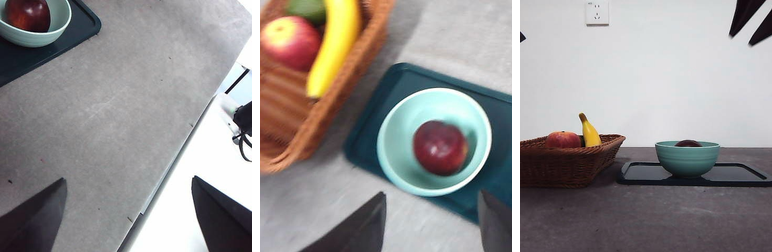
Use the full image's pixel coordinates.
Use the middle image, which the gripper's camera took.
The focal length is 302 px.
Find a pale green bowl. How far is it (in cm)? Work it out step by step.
Pixel: (394, 152)
Endpoints: (393, 183), (475, 101)
Size in pixels = √((475 - 393)² + (183 - 101)²) = 116 px
Physical size ≈ 12.3 cm
Depth = focal length · physical size / size in pixels = 302 · 12.3 / 116 = 32.0 cm
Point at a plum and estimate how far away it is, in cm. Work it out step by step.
Pixel: (441, 147)
Endpoints: (413, 140), (466, 156)
Size in pixels = √((466 - 413)² + (156 - 140)²) = 55 px
Physical size ≈ 6.0 cm
Depth = focal length · physical size / size in pixels = 302 · 6.0 / 55 = 32.9 cm
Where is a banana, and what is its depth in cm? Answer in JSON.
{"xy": [335, 27], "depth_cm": 40.7}
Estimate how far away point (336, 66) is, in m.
0.40
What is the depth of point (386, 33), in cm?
45.6
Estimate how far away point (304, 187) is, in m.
0.39
